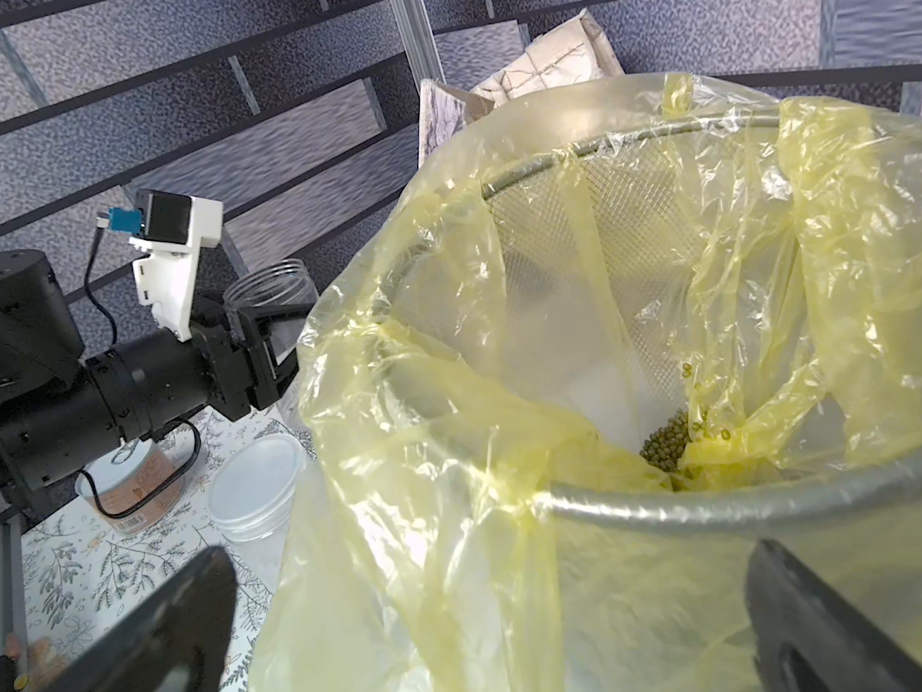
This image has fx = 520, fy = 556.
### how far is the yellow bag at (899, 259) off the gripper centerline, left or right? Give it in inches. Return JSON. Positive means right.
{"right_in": 6.6}

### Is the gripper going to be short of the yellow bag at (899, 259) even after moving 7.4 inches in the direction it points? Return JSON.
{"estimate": false}

